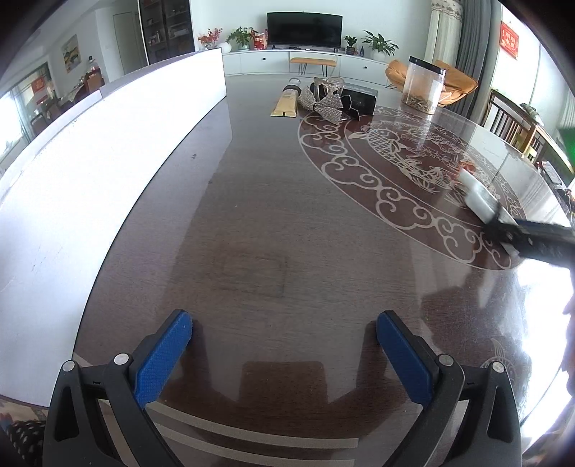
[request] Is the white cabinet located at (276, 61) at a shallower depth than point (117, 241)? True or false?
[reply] false
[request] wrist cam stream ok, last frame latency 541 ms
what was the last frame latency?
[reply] 541 ms
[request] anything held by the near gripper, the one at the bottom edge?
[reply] No, there's nothing between its fingers.
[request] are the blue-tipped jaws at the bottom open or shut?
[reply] open
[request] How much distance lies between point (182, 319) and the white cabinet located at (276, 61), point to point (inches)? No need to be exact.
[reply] 112
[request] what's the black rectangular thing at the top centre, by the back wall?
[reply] a TV
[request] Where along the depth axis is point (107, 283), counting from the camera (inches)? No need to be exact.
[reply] 5
